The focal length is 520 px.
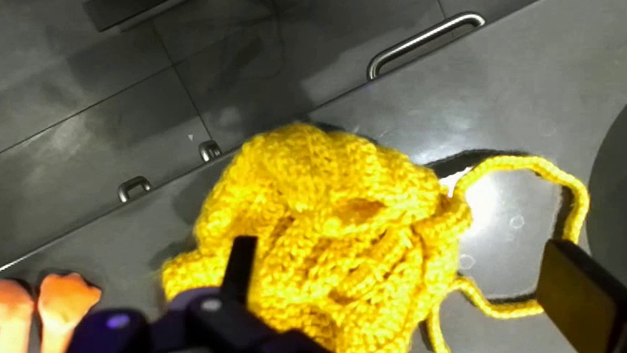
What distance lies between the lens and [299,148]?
274 mm

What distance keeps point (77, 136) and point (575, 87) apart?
1129 mm

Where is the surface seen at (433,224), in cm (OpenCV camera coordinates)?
(6.2, 2.5, 27.0)

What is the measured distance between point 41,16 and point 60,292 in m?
1.07

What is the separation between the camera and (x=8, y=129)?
1198 millimetres

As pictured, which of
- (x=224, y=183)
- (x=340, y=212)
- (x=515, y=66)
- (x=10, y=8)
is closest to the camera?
(x=340, y=212)

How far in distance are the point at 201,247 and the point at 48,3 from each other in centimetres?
110.3

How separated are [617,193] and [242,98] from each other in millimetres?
980

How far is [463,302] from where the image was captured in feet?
1.10

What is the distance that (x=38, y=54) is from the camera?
118.2 centimetres

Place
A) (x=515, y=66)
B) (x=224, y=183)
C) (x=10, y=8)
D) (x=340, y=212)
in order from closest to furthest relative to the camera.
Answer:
(x=340, y=212), (x=224, y=183), (x=515, y=66), (x=10, y=8)

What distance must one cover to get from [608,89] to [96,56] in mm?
1113

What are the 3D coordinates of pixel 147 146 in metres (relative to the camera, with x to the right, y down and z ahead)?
(-0.387, -0.070, 1.222)

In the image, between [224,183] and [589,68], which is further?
[589,68]

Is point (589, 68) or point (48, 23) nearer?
point (589, 68)

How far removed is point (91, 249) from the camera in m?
0.32

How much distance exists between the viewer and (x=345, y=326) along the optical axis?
26.6cm

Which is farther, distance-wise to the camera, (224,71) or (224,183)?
(224,71)

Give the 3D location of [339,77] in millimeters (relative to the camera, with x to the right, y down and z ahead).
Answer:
(60, -231, 1241)

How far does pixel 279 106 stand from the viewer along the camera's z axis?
4.056 ft

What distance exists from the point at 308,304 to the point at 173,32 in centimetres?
105.2

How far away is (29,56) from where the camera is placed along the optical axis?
46.52 inches

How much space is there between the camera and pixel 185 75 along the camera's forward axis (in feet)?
3.97
